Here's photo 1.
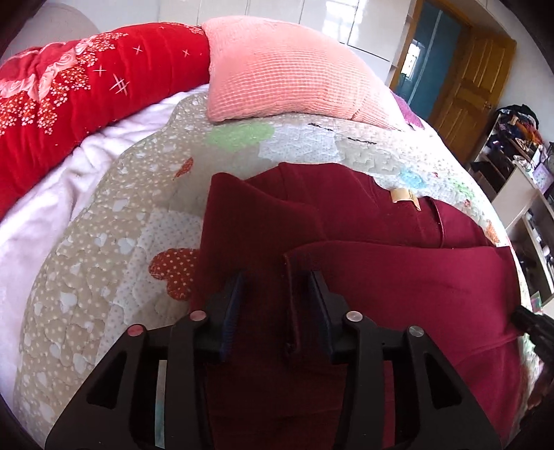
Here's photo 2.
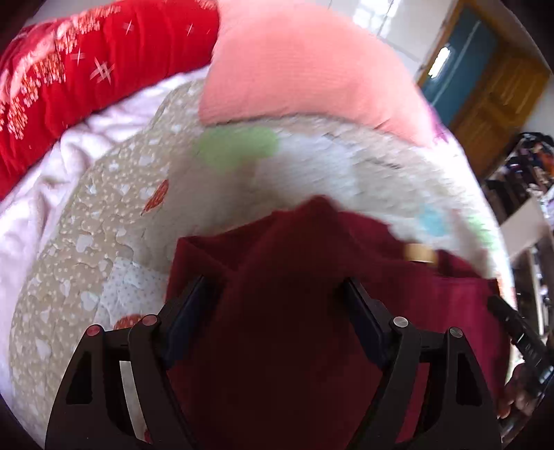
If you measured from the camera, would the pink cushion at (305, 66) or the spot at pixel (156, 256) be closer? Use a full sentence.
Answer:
Of the pink cushion at (305, 66) and the spot at pixel (156, 256), the one in front from the camera's view is the spot at pixel (156, 256).
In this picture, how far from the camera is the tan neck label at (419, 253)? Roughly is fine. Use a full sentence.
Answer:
Seen from the camera, the tan neck label at (419, 253) lies at a depth of 18 cm.
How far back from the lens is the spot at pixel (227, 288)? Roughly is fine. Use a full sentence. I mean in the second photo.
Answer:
From the lens, the spot at pixel (227, 288) is about 11 cm away.
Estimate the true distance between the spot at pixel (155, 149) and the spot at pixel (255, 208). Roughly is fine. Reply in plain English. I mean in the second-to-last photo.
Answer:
Straight-line distance, the spot at pixel (155, 149) to the spot at pixel (255, 208): 17 cm.
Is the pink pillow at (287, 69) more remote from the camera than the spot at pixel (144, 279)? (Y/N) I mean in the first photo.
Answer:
Y
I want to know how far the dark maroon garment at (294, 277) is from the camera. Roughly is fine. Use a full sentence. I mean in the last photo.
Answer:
By my estimate, the dark maroon garment at (294, 277) is 11 cm from the camera.
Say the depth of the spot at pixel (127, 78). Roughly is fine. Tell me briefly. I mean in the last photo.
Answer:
The depth of the spot at pixel (127, 78) is 19 cm.
